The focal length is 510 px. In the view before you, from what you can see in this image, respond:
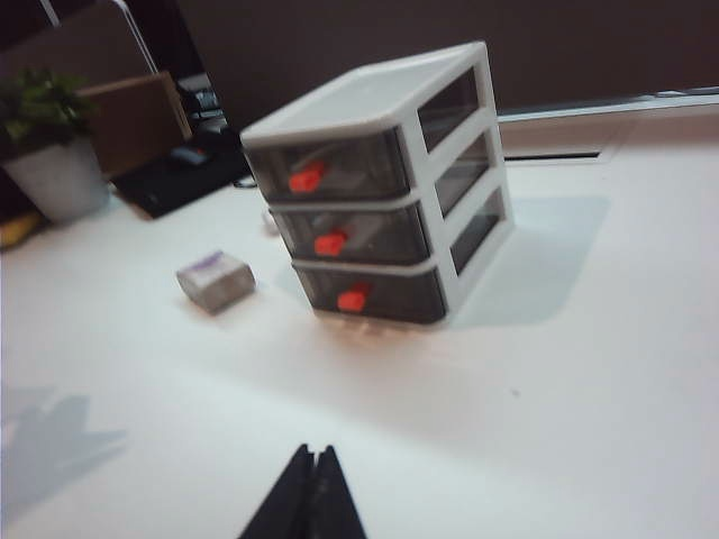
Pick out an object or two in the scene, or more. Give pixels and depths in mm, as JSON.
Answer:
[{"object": "potted plant", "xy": [52, 157], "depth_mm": 891}]

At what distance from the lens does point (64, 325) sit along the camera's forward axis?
1.883 ft

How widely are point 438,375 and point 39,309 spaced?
1.784 ft

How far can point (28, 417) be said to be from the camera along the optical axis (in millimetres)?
434

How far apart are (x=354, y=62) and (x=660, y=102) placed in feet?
1.43

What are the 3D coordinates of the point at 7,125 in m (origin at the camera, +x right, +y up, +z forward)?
(-0.577, 0.230, 0.823)

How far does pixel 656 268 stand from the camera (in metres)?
0.36

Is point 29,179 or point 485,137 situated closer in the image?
point 485,137

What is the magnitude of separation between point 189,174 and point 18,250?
322 millimetres

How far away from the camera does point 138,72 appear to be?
3.808 feet

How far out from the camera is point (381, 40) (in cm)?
75.6

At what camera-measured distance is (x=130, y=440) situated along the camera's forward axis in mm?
367

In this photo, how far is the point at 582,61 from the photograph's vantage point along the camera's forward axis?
611 mm

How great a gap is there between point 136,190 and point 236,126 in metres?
0.26

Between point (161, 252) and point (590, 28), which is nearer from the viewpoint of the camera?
point (590, 28)

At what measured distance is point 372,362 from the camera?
36.3 cm

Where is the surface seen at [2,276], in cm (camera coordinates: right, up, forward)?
(-56.5, -1.4, 79.7)
